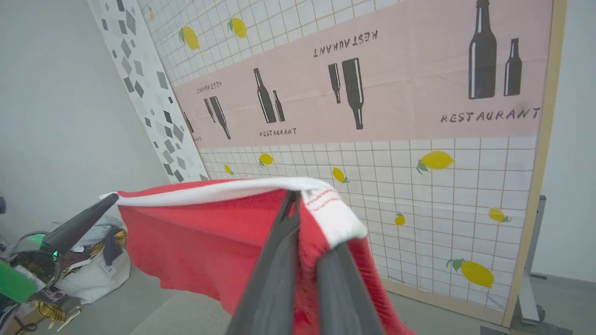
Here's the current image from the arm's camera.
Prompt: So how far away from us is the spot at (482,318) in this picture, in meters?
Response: 0.68 m

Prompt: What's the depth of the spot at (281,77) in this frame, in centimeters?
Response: 71 cm

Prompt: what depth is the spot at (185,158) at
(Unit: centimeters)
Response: 127 cm

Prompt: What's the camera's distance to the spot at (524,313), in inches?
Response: 24 in

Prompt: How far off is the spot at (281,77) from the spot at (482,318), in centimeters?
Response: 96 cm

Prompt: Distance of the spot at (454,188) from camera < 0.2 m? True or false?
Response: False

